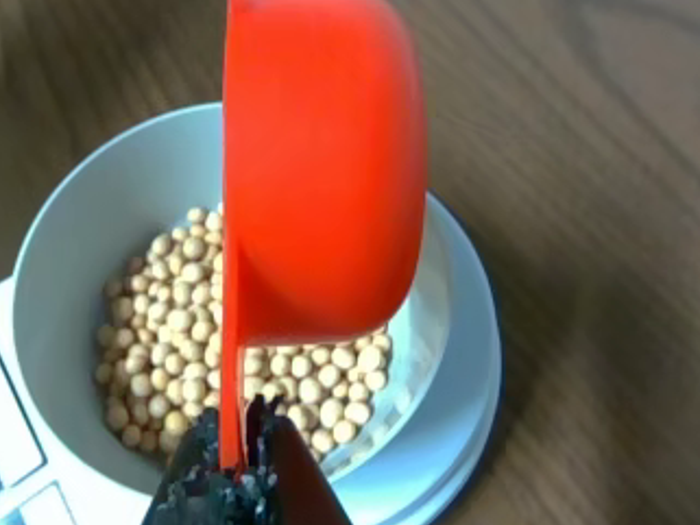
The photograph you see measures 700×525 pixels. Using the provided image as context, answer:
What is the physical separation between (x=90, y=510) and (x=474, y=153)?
20.5 cm

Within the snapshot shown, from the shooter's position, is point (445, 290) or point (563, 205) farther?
point (563, 205)

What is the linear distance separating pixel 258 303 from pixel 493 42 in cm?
27.5

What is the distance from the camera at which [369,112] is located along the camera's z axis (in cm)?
9.8

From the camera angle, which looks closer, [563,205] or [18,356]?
[18,356]

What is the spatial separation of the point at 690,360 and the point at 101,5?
310mm

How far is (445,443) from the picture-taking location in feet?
0.710

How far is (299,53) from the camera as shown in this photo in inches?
3.88

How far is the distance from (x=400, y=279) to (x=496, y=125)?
22.8cm

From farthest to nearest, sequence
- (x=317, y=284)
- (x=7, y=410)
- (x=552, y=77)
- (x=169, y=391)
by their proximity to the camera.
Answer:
(x=552, y=77) > (x=7, y=410) > (x=169, y=391) > (x=317, y=284)

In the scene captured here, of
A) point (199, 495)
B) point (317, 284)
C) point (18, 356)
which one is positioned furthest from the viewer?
point (18, 356)

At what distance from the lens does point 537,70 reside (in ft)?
1.086

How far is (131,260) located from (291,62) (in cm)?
14.8

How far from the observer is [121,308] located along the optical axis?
222 mm

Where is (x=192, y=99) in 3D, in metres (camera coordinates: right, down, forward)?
(-0.074, -0.077, 0.323)

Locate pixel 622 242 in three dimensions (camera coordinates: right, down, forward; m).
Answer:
(0.101, -0.008, 0.291)

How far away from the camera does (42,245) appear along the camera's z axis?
19.4 centimetres

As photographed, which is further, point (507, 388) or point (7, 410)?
point (507, 388)

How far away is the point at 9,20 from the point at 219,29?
11.7 cm

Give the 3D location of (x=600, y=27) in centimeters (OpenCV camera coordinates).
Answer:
(11.2, -10.8, 34.3)

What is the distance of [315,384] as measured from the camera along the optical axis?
0.213 meters

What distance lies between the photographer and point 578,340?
27.2 cm

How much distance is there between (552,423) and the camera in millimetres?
258
